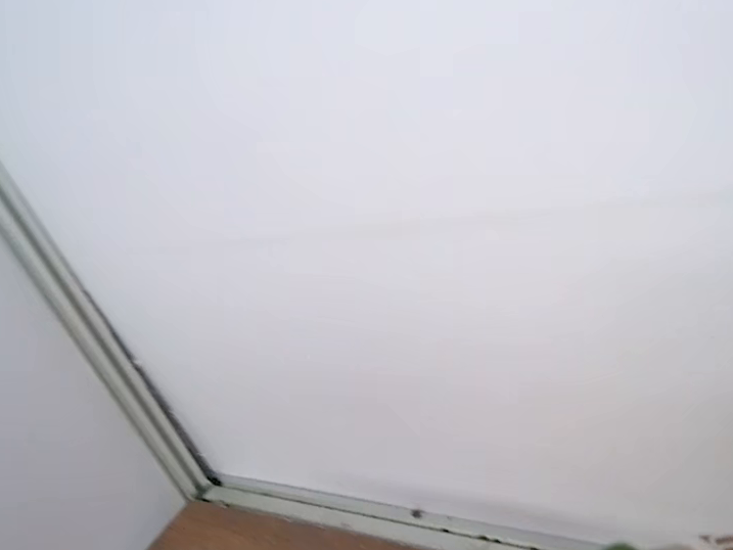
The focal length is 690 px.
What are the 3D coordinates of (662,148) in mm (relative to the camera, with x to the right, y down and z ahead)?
(148, -56, 346)

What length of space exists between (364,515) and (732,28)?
1.697ft

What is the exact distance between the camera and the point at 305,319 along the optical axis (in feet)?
1.865

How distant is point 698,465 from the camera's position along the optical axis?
43.1 cm

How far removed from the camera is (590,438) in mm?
468

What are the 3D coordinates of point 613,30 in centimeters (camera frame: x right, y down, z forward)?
(11.6, -10.2, 33.3)

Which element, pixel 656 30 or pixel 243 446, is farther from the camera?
pixel 243 446

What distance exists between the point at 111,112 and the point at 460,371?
0.322 metres

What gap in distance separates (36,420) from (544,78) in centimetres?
61.1

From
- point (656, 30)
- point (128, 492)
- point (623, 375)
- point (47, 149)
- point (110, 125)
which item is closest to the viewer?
point (656, 30)

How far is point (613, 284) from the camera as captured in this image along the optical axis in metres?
0.398

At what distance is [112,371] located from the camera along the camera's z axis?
0.766 meters

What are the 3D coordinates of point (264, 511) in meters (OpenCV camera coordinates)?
(-0.115, 0.256, 0.764)

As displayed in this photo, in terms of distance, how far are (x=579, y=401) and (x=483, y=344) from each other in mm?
75

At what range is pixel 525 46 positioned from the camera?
1.178ft

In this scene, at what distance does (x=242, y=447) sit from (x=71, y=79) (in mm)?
375

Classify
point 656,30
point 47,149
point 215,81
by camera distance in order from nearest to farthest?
point 656,30 < point 215,81 < point 47,149

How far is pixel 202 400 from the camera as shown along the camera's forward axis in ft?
2.426

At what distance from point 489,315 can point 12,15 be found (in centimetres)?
41.0

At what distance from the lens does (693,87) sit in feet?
1.069

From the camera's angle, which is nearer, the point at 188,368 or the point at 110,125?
the point at 110,125

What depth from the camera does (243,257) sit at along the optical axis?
56.7 cm

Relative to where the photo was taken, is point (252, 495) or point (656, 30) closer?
point (656, 30)
